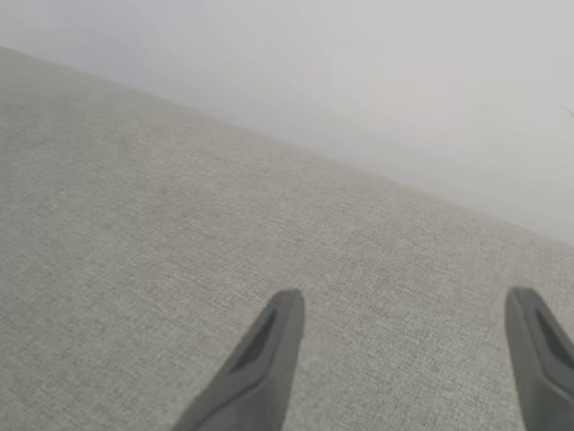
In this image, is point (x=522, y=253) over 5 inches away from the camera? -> Yes.
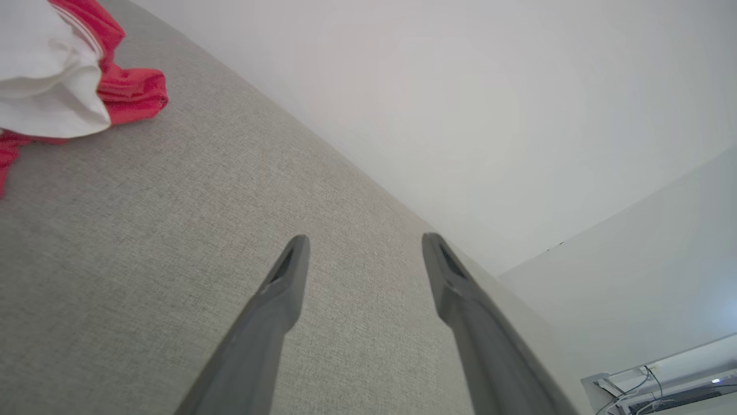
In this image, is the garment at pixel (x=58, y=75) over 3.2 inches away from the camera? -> Yes.
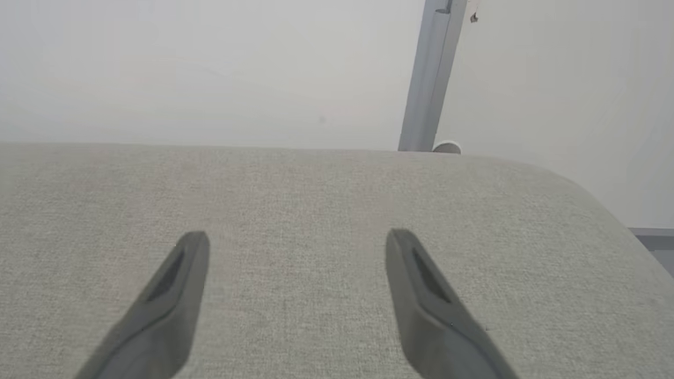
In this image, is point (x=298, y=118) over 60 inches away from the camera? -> No.
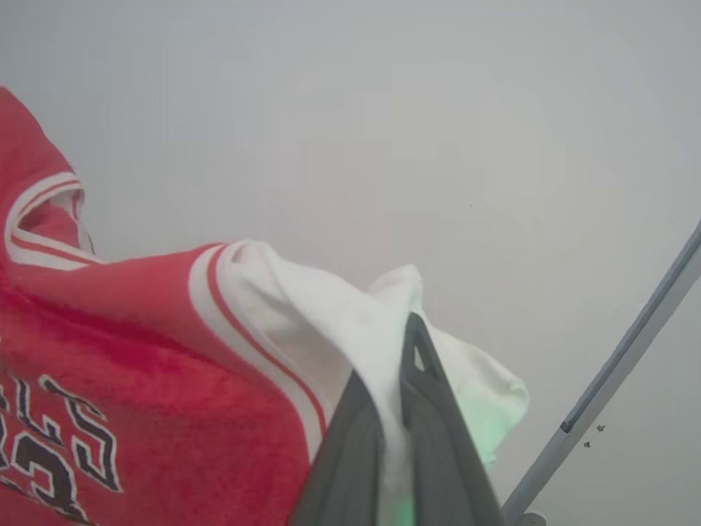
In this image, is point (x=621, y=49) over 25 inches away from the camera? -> No.
